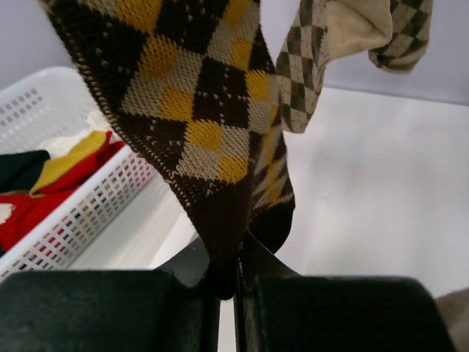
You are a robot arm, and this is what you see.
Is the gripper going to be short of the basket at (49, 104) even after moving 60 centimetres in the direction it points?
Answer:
no
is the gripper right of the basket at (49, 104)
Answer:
yes
